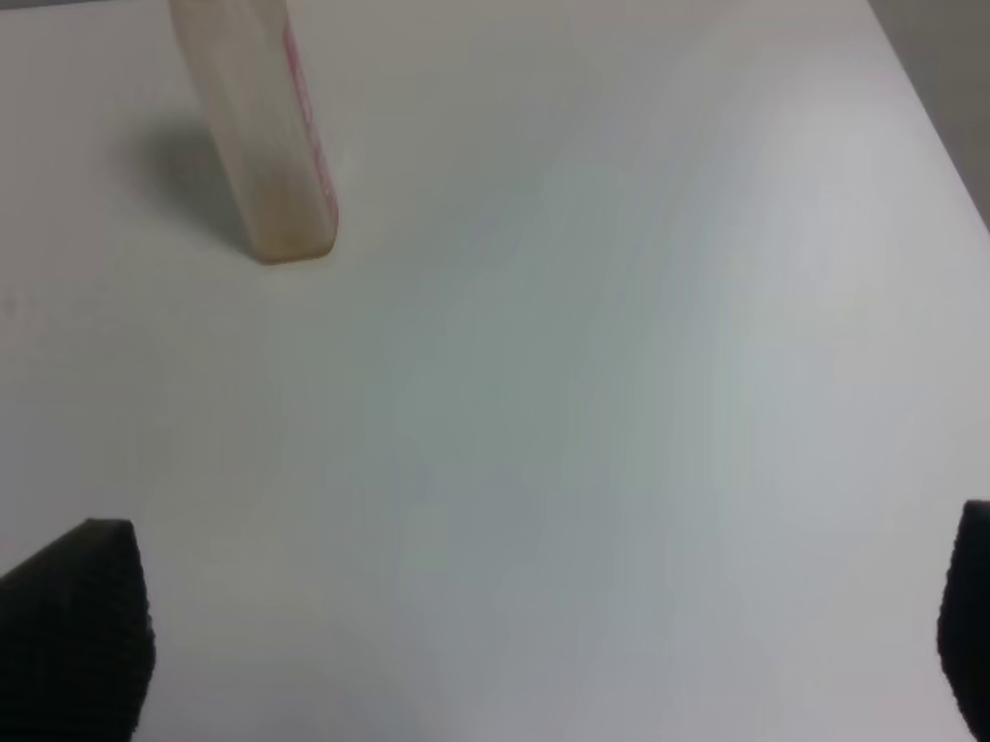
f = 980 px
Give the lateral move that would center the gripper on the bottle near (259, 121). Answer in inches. left: 4.2
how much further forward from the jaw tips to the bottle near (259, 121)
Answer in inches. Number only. 12.0
